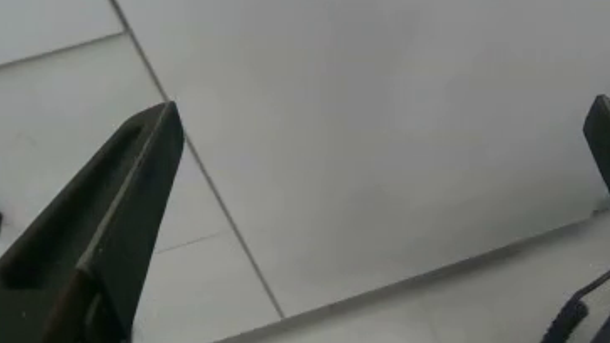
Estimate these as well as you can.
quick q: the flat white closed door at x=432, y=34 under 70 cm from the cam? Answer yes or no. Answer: yes
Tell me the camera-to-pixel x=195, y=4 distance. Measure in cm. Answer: 26.1
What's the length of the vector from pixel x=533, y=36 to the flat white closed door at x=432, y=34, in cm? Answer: 7.8
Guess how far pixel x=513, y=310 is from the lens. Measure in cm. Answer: 70.6
